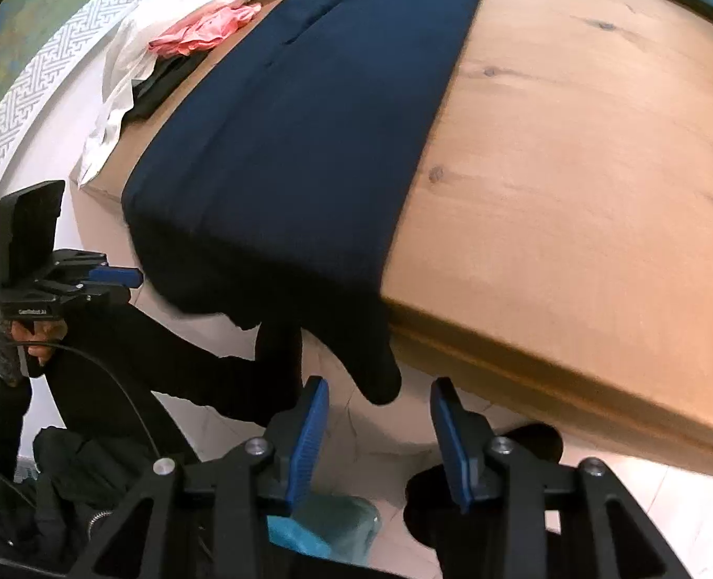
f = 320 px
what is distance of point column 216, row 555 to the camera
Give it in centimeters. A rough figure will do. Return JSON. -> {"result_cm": 4}
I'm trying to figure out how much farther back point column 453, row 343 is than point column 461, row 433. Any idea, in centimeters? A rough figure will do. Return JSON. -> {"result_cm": 3}
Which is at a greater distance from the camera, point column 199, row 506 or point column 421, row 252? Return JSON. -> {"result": "point column 421, row 252"}
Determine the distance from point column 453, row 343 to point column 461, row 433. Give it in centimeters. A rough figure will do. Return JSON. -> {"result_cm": 4}
